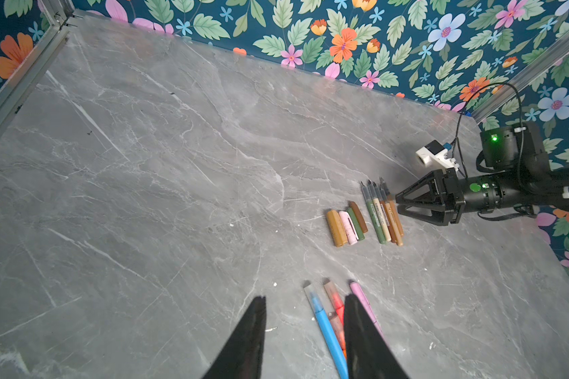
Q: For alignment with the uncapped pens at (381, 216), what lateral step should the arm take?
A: 15.0 centimetres to the right
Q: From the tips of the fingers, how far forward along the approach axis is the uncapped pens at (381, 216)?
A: 29.9 centimetres
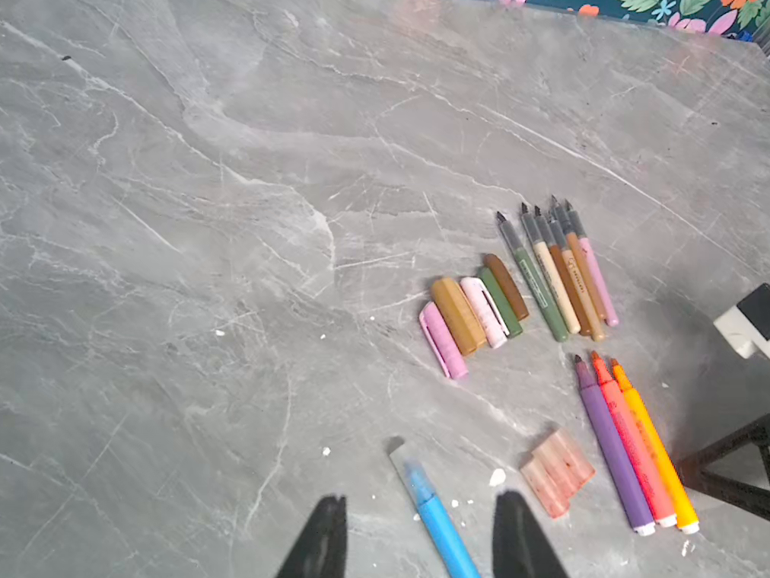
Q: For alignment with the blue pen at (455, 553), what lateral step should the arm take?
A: 2.2 centimetres to the right
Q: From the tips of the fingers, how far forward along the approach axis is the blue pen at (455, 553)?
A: 13.5 centimetres
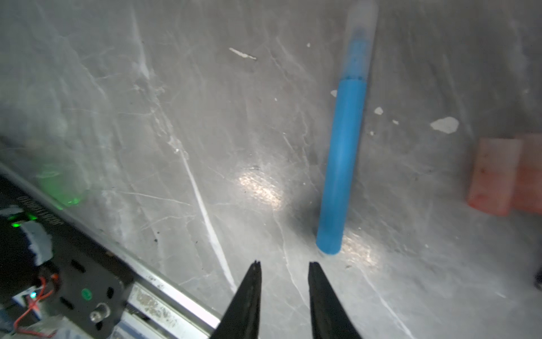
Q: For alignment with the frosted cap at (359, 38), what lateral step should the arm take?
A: 4.5 centimetres to the right
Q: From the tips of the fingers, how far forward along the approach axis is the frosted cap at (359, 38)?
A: 6.3 centimetres
